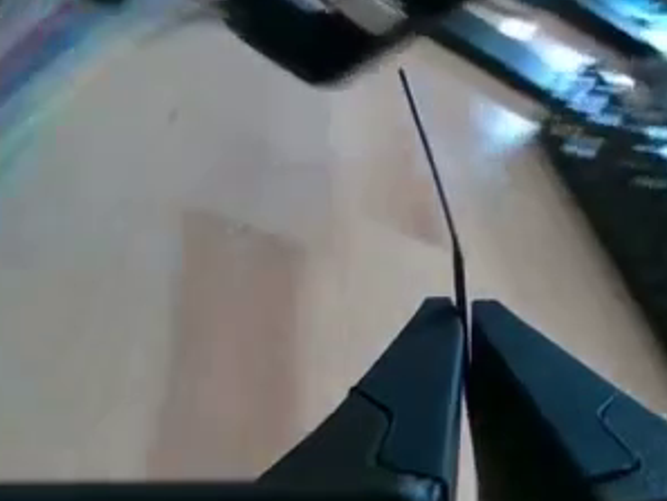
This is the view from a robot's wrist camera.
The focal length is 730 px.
[request] Find the distance between the ziptie at (459, 268) and point (81, 392). I need it in millimetres. Don't use digits.
[reply] one hundred twenty-six millimetres
[request] Find the distance between point (16, 414) and point (544, 120). I need it in millimetres. Don't use digits.
[reply] two hundred seventy-five millimetres
[request] Find the distance between point (117, 93) and point (526, 403). I need it in millimetres. Don't use digits.
[reply] one hundred sixty-nine millimetres
[request] Find the distance between point (275, 73) and point (326, 488). I need it in millimetres. Don't use digits.
[reply] two hundred thirty-seven millimetres
